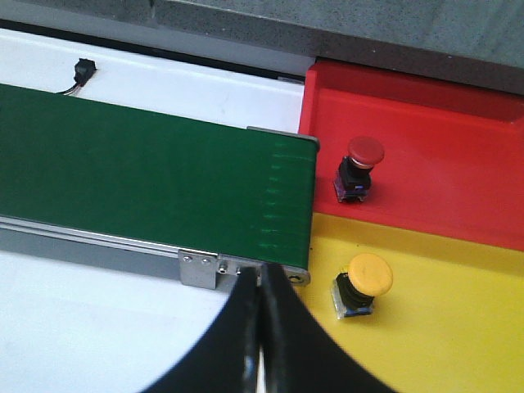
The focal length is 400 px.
Query: Tell me how far into the scene the red button @ (364, 149) sits, measured from the camera. Report lengths in millimetres. No need to be exact.
Result: around 411 millimeters
Query: Which one's closer to my fingers, the yellow tray @ (444, 332) or the red tray @ (448, 179)?
Result: the yellow tray
Query: left/right distance from the fingertips to the yellow button @ (370, 273)
Report lengths in millimetres. No need to be exact.
Result: right 88 millimeters
Query: how far do I still have to push forward to be even with the yellow button @ (370, 273)
Report lengths in millimetres. No need to be exact.
Result: around 191 millimeters
Query: hmm, the red button @ (364, 149)... left of my hand or right?
Result: right
